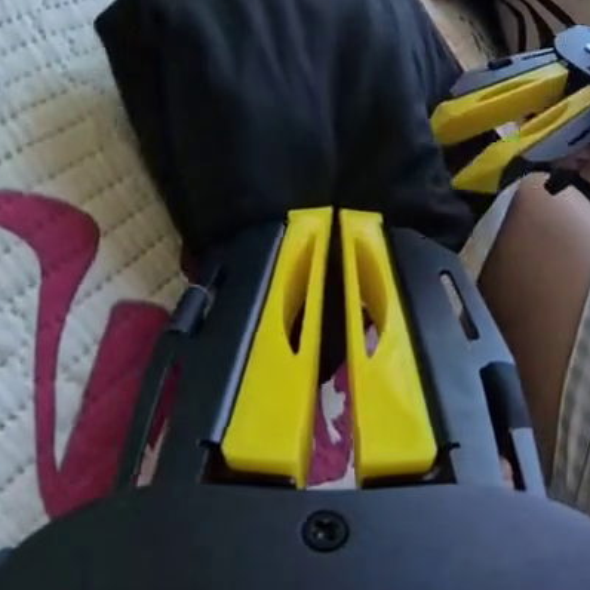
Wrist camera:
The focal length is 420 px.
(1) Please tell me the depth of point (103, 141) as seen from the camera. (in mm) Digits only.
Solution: 145
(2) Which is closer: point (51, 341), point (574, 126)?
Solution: point (51, 341)
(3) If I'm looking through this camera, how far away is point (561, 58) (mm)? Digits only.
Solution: 195
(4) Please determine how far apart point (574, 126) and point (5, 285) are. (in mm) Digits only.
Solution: 265
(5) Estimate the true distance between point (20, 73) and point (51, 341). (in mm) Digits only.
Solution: 100
